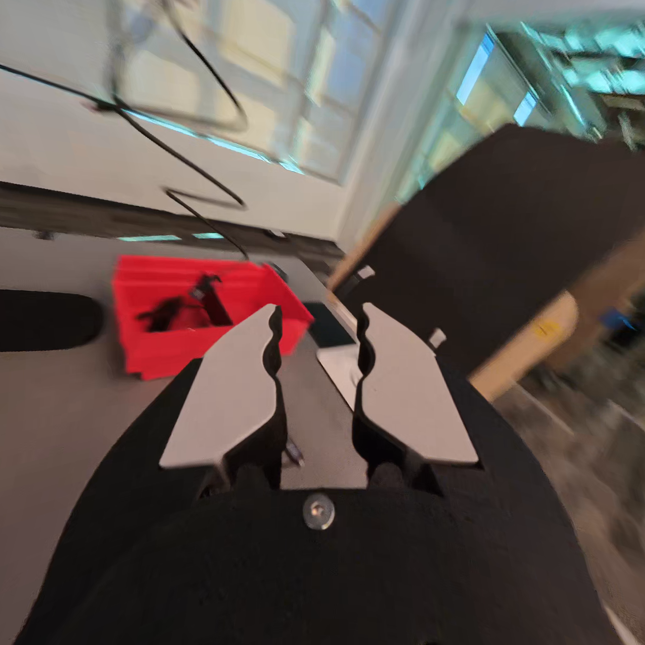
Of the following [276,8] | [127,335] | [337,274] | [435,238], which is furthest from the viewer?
[276,8]

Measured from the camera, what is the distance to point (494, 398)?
2.114 metres

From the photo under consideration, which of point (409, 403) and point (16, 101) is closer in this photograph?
point (409, 403)

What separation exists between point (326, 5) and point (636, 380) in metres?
5.758

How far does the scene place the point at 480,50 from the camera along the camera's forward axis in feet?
10.867

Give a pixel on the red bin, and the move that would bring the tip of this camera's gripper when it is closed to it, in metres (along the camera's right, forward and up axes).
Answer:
(167, 352), offset (-0.220, 0.243, -0.050)

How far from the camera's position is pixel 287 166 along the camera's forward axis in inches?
117.12

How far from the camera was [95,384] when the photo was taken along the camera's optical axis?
0.378m

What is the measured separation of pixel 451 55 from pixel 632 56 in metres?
1.721

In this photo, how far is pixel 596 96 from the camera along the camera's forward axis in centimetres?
367.4

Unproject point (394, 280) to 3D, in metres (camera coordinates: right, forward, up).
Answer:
(0.123, 0.462, 0.071)

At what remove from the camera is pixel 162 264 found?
50.4cm

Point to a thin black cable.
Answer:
[195,167]

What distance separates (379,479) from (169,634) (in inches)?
1.60

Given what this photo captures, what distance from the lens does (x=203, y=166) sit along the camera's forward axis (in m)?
2.551

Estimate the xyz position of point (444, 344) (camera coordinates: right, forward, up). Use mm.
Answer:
(175, 386, -31)

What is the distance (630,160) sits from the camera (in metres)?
0.356

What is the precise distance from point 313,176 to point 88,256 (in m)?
3.077

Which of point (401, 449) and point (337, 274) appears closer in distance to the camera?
point (401, 449)
